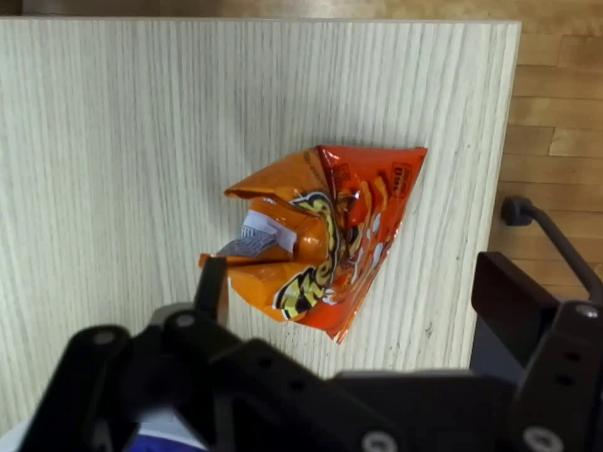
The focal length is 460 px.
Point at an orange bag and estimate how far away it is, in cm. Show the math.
Location: (328, 195)
Endpoints: (272, 317), (335, 146)
Size in the image = sqrt((335 - 272)**2 + (317 - 146)**2) = 182 px
Real size ~ 8.3 cm
Depth = focal length * real size / size in the image = 460 * 8.3 / 182 = 21.0 cm
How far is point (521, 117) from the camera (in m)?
0.923
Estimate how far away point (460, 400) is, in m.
0.089
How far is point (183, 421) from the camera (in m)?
0.113
